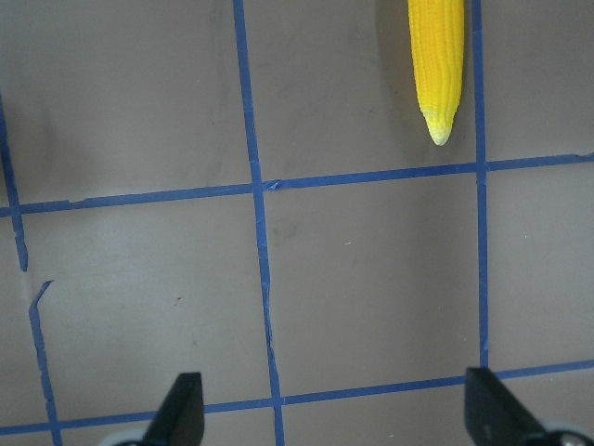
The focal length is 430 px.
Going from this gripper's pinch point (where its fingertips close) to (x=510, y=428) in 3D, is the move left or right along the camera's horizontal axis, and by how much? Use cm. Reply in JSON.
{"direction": "right", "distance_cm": 4.4}

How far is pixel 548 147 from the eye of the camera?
17.95 inches

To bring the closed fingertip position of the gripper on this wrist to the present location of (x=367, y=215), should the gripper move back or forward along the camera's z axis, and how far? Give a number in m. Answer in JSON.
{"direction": "forward", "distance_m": 0.296}

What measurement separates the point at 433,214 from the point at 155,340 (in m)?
0.329

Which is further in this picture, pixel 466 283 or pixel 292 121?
pixel 466 283

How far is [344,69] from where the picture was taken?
43.1 centimetres

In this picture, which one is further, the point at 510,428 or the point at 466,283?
the point at 466,283

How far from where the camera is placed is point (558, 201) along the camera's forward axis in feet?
1.530

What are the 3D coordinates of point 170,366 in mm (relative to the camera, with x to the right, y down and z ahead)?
(-140, 155, 471)

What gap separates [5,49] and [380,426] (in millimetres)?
556

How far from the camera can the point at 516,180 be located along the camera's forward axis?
460 millimetres

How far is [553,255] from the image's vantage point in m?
0.476

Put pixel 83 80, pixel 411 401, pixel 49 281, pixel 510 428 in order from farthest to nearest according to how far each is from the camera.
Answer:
pixel 411 401 → pixel 49 281 → pixel 83 80 → pixel 510 428

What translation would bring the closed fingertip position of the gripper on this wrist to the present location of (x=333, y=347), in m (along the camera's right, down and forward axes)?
(0.027, 0.078, 0.318)

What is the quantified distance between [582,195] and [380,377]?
29.9 cm

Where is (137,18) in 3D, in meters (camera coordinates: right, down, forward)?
(-0.154, -0.198, 0.412)

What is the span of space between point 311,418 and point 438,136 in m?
0.338

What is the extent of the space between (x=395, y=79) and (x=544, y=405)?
0.414 metres

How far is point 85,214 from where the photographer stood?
43.9cm

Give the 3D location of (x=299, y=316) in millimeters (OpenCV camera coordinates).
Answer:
(1, 100, 470)

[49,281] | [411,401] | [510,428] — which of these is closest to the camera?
[510,428]

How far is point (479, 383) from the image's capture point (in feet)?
0.440

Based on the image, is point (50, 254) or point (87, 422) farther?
point (87, 422)

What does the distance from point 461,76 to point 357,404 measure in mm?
366

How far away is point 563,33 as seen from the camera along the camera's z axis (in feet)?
1.436

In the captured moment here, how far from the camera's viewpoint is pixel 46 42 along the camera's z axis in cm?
41.0

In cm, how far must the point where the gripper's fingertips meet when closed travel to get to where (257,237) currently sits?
30.1
